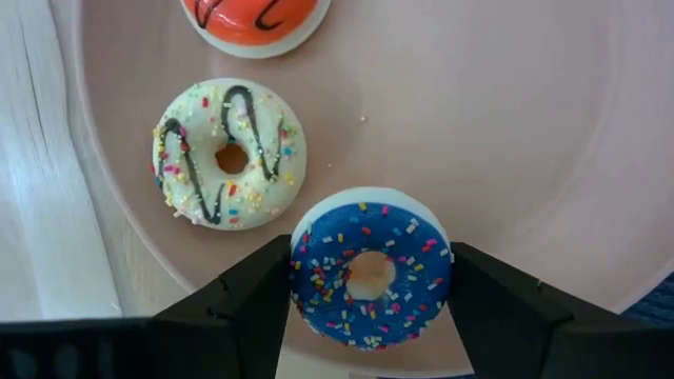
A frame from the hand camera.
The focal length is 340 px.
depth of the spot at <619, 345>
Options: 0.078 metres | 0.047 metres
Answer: 0.047 metres
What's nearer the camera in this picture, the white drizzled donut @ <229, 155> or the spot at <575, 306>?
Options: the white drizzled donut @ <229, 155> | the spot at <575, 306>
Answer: the spot at <575, 306>
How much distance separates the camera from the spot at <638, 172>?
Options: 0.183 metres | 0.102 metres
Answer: 0.102 metres
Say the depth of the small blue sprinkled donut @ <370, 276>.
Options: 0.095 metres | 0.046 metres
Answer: 0.095 metres
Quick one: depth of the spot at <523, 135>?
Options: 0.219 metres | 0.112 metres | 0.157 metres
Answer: 0.112 metres
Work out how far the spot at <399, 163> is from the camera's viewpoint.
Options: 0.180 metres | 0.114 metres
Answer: 0.114 metres
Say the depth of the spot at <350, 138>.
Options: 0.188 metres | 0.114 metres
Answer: 0.114 metres
